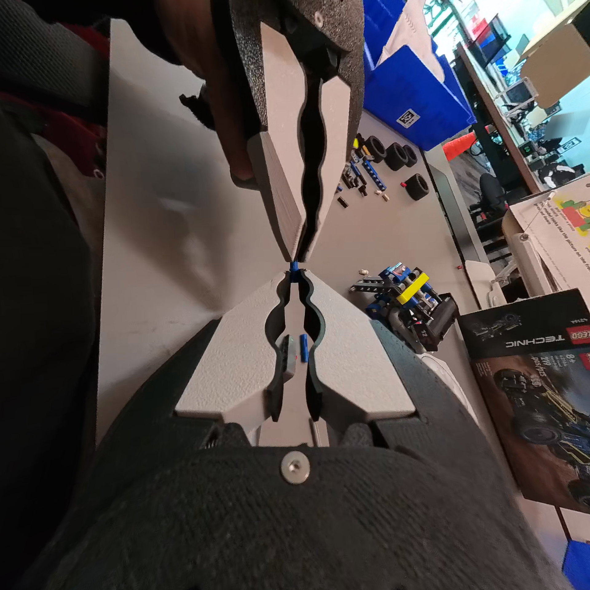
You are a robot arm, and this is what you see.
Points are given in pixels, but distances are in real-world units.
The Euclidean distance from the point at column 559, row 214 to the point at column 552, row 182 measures 173.9 cm.
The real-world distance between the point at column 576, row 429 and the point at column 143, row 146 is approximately 54.1 cm.
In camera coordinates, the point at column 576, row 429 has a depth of 29.6 cm.
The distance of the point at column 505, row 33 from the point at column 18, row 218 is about 499.8 cm.
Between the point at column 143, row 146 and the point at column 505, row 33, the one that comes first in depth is the point at column 143, row 146.
